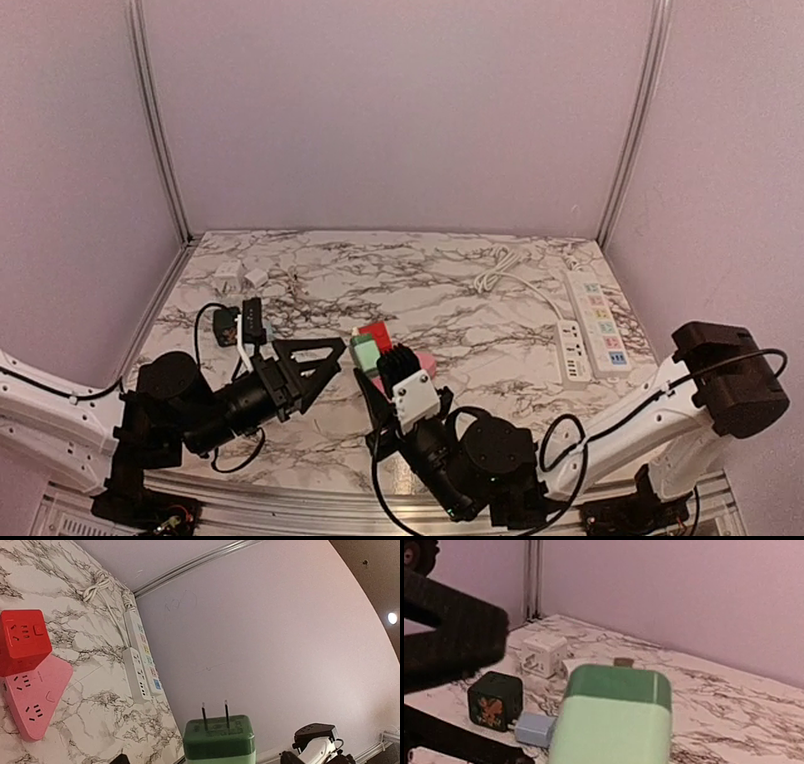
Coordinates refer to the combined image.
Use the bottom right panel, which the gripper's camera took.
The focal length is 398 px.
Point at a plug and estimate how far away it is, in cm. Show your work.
Pixel: (543, 654)
Opposite edges: (520, 649), (562, 659)
Apparent size = √((562 − 520)² + (659 − 649)²) = 43 px
Actual size ≈ 7.2 cm
Depth = focal length × actual size / apparent size = 398 × 7.2 / 43 = 66.6 cm
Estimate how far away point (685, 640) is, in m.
0.774
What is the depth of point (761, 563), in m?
0.655
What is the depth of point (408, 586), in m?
0.092
